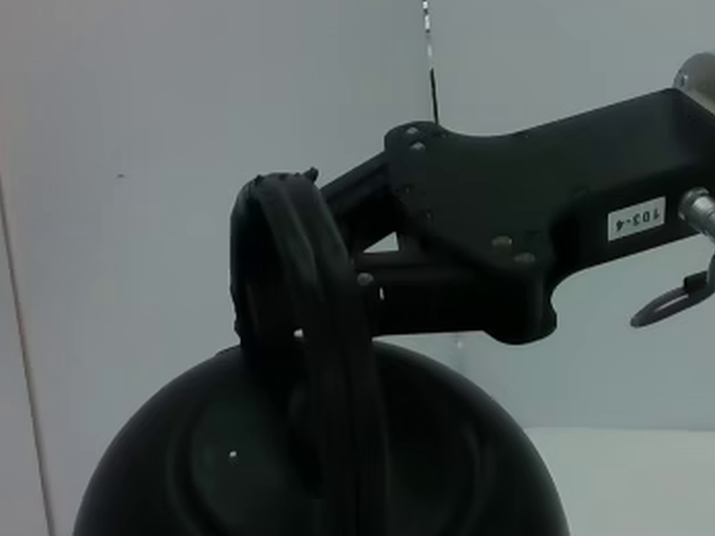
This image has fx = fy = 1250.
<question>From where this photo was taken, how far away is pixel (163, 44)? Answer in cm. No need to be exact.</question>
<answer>I'd estimate 64 cm.</answer>
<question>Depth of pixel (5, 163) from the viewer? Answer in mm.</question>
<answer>Somewhere near 549 mm.</answer>
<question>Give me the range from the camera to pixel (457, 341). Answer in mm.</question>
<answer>Pixel (457, 341) sits about 902 mm away.</answer>
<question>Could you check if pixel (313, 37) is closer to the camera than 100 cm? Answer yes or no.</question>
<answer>yes</answer>
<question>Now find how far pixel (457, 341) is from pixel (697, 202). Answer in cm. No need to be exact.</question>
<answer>They're about 58 cm apart.</answer>
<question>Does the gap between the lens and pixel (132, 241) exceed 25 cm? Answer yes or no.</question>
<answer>yes</answer>
